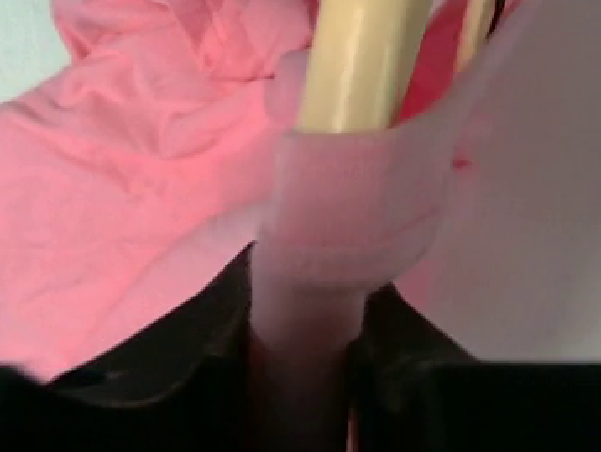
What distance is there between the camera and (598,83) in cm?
30.9

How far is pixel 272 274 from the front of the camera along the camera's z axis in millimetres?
91

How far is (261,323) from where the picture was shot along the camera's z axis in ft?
0.311

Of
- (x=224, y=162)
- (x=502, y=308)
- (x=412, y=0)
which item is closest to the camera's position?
(x=412, y=0)

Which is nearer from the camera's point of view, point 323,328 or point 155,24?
point 323,328

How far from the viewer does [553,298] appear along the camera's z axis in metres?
0.349

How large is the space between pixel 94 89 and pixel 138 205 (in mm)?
78

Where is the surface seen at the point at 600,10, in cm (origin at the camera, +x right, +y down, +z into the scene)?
(14.3, -10.2, 30.0)

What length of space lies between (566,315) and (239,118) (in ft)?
0.699

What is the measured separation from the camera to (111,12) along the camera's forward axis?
0.390 meters

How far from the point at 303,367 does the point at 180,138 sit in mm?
327

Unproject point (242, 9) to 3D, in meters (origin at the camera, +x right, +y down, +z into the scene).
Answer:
(-0.030, -0.114, 0.343)

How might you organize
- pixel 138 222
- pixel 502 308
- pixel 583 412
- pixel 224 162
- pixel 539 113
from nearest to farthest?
pixel 583 412, pixel 539 113, pixel 502 308, pixel 224 162, pixel 138 222

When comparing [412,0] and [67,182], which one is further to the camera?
[67,182]

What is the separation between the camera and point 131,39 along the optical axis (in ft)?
1.305

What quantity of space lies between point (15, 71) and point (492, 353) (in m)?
0.430

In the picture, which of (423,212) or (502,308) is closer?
(423,212)

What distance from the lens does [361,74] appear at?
8.3 centimetres

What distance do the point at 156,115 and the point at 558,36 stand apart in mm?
236

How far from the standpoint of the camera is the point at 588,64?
1.012 feet

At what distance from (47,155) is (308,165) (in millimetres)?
403

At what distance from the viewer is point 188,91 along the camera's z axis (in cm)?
39.3

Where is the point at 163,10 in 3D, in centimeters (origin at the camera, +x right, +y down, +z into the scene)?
(-7.9, -12.5, 37.9)
